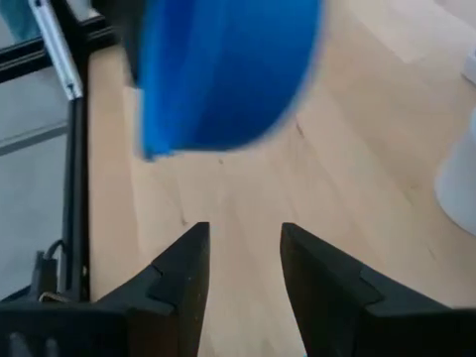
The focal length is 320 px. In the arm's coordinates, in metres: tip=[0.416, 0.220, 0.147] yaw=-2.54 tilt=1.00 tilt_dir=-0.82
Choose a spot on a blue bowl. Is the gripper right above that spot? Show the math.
Blue bowl: pixel (226, 69)
Spot straight below the gripper: (278, 325)
Error right in the image ~ 0.005 m (as if seen from straight overhead; perspective puts the point's pixel left of the landing spot)
Error up in the image ~ 0.017 m
Image right, in the arm's axes = (cos(yaw), sin(yaw)) = (cos(-2.54), sin(-2.54)) = (-0.824, -0.566)
Image up, in the arm's axes = (-sin(yaw), cos(yaw)) = (0.566, -0.824)
Move = error right * image right + error up * image up = 0.005 * (-0.824, -0.566) + 0.017 * (0.566, -0.824) = (0.006, -0.017) m
New position = tip + move = (0.416, 0.220) + (0.006, -0.017) = (0.422, 0.203) m
Length of the move = sqrt(0.006**2 + (-0.017)**2) = 0.018 m
Lined up (within 0.02 m)? 0.018 < 0.02, so yes
